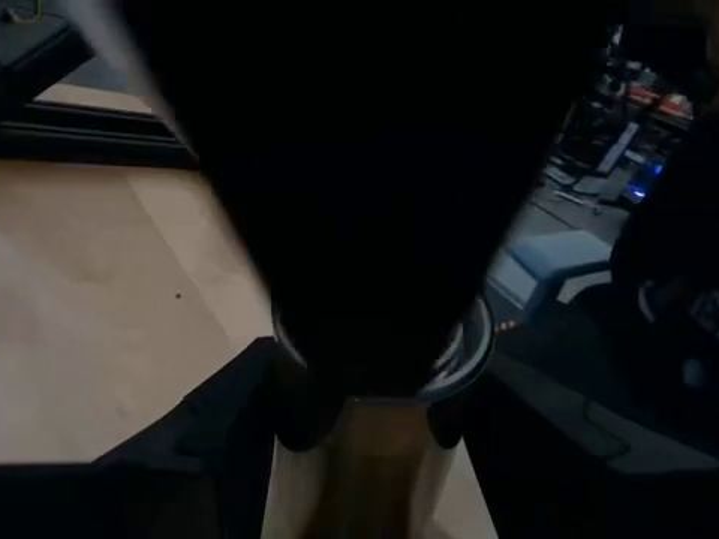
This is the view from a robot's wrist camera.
<question>How far is the point at [5, 313] from where the picture was taken? In millimeters, please.</question>
<answer>217 millimetres.</answer>
<question>How far back from the lens is the point at [352, 509]? In millimeters, please.</question>
<answer>92 millimetres.</answer>
<question>Measure how much further back the point at [234, 297] is relative to the point at [225, 376]. In millimeters, please.</question>
<answer>219 millimetres.</answer>
<question>distance from the point at [234, 297] to the point at [225, 376]? In millimeters, please.</question>
<answer>226 millimetres.</answer>
